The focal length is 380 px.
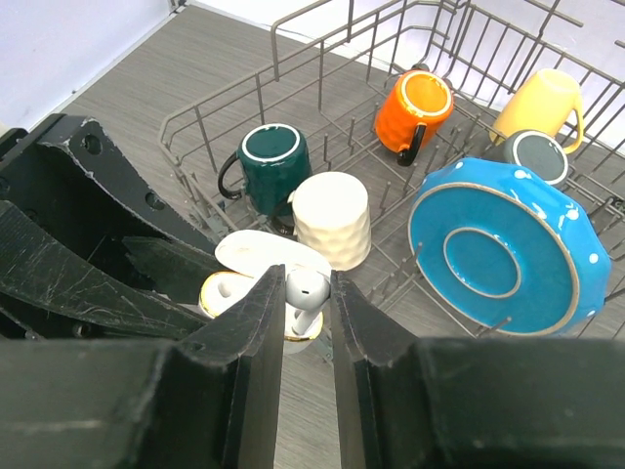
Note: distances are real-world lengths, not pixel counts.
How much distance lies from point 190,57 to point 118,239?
25.37 inches

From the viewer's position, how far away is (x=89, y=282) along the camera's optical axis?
0.431 feet

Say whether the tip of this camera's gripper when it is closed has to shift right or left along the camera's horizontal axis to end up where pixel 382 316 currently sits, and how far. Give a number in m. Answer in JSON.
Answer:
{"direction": "right", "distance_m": 0.020}

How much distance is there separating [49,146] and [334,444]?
391mm

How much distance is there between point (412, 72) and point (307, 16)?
0.34m

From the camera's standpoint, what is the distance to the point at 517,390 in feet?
0.10

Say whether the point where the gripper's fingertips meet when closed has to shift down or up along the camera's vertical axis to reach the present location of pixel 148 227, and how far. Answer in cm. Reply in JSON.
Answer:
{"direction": "up", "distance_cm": 2.1}

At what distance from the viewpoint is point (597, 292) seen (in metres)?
0.30

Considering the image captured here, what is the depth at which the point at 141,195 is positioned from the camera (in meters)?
0.16

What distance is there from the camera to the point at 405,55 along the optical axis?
67.3 centimetres

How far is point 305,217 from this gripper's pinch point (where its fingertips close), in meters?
0.25

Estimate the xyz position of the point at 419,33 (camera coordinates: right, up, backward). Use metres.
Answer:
(0.176, 0.335, -0.634)

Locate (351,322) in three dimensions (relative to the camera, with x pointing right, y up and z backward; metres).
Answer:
(0.009, -0.021, -0.092)

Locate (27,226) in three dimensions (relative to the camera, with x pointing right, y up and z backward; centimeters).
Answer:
(-8.9, 0.2, -11.8)

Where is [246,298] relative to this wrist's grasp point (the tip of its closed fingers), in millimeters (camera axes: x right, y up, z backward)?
(-17, -1, 38)

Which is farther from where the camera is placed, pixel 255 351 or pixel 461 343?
pixel 255 351

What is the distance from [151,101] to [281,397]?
0.52 meters

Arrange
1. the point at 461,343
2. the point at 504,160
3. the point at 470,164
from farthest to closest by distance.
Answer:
the point at 504,160, the point at 470,164, the point at 461,343

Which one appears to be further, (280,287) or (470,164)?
(470,164)

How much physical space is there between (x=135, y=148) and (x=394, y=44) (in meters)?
0.47

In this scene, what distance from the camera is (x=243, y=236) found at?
162 millimetres

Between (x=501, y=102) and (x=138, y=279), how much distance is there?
64.9 cm

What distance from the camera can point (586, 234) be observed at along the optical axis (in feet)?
0.95

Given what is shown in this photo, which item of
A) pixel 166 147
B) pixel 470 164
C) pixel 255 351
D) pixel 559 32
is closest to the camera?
pixel 255 351

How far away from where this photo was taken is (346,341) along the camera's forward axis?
3.30 inches

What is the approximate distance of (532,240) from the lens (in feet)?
1.02

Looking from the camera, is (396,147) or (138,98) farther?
(138,98)
